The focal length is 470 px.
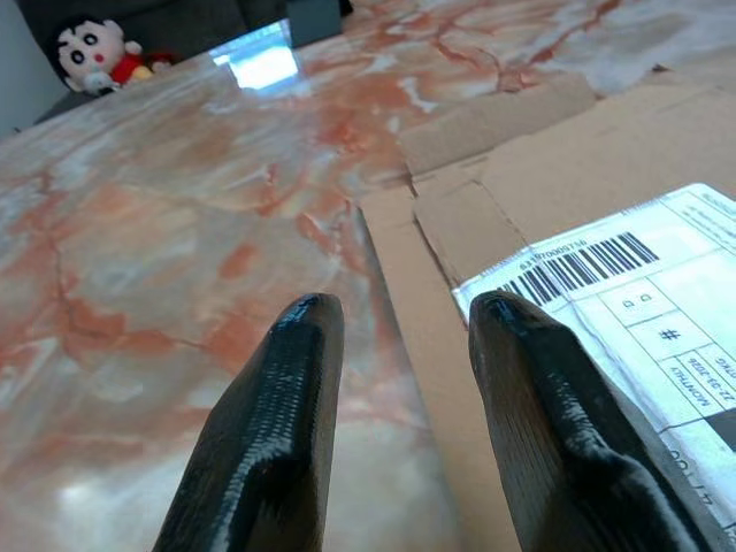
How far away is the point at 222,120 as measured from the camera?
432mm

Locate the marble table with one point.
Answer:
[259,68]

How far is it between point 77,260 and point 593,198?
0.301 m

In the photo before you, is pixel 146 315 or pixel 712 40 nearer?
pixel 146 315

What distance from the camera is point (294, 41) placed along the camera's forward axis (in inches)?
21.67

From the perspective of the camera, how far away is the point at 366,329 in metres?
0.175

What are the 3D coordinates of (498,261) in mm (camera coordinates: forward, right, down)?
(178, 48, -5)

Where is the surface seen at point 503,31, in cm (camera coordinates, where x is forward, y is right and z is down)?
(38.4, 10.9, -20.0)

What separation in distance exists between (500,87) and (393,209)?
0.138 metres

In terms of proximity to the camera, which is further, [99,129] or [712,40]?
[99,129]

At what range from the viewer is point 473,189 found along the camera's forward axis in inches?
8.60

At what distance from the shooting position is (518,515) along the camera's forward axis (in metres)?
0.081

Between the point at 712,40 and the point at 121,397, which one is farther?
the point at 712,40

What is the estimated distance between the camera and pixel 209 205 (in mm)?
300

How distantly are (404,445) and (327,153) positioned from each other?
0.215m

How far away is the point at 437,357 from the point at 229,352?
87 mm

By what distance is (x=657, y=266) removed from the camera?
15.3 centimetres

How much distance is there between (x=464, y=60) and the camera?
36.0 centimetres
